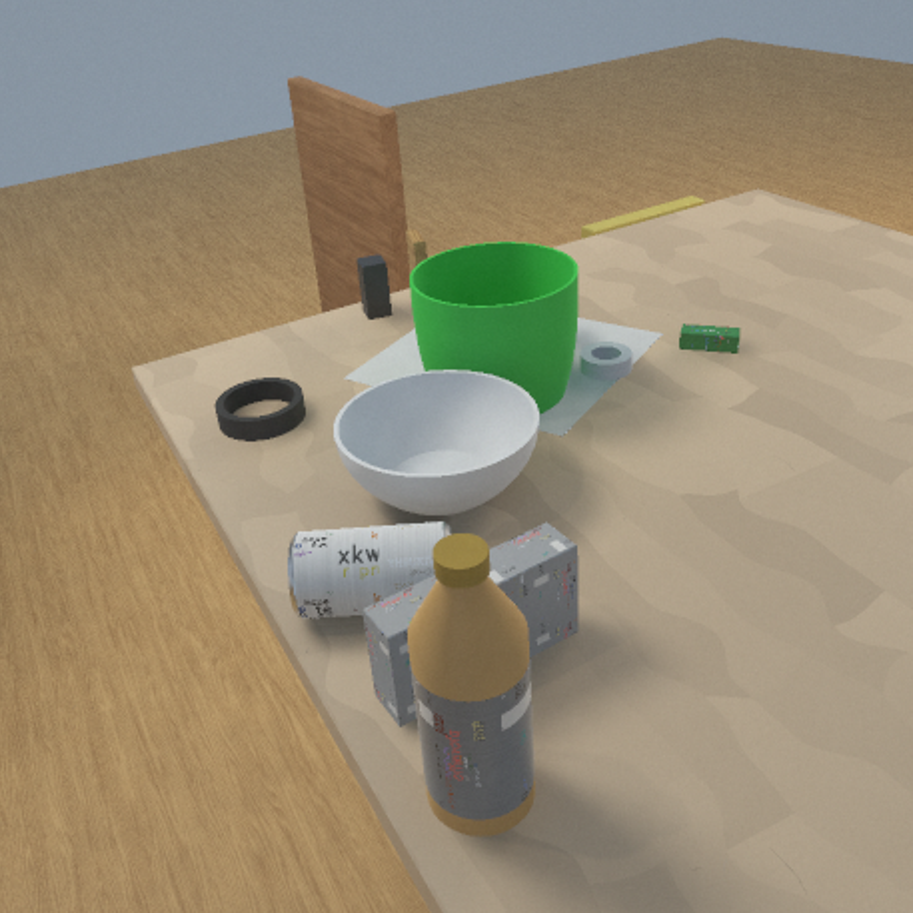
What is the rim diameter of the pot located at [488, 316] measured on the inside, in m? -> 0.163 metres
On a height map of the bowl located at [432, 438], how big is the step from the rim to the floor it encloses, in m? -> 0.066 metres
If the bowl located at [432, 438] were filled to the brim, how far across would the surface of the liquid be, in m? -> 0.175 metres
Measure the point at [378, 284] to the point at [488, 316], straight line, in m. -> 0.329 metres
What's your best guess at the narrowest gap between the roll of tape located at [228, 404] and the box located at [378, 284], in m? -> 0.204 metres
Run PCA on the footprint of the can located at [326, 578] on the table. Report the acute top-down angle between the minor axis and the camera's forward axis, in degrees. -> 2 degrees
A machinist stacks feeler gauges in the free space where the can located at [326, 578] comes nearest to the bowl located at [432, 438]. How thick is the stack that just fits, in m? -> 0.038 metres
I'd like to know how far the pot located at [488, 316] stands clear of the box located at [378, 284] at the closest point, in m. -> 0.162 metres
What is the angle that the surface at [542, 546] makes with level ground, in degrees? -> 0 degrees
